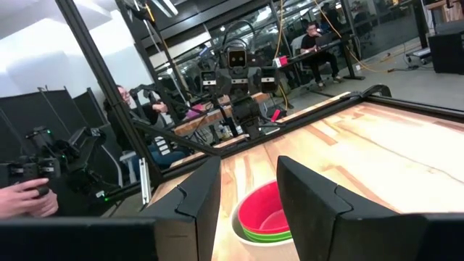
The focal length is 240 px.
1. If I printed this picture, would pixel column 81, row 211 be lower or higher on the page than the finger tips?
lower
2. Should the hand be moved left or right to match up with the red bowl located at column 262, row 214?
right
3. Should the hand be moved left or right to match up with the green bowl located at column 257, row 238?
right
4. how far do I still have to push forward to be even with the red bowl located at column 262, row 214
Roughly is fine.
about 0.18 m
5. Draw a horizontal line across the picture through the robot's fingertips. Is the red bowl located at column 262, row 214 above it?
no
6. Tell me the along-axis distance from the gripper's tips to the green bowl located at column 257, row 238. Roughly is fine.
about 0.11 m
